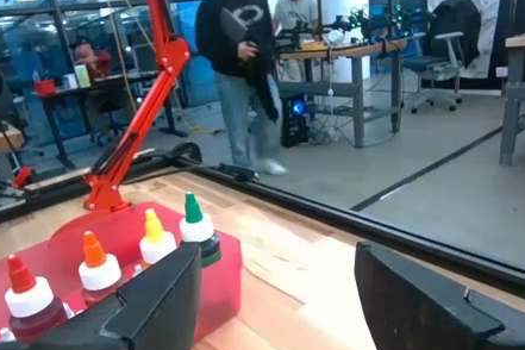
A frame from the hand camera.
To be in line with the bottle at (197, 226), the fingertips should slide 5.4 centimeters to the left.
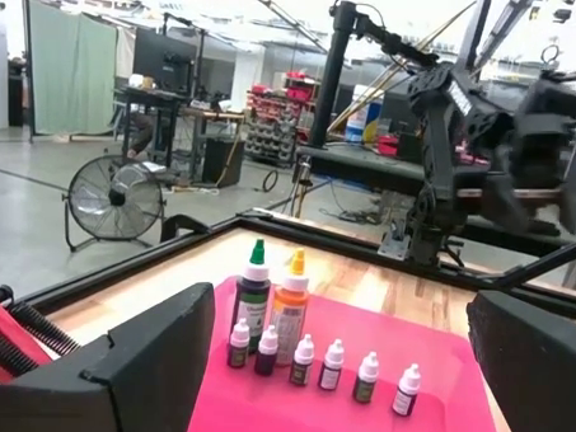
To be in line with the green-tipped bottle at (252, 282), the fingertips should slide 7.0 centimeters to the left.
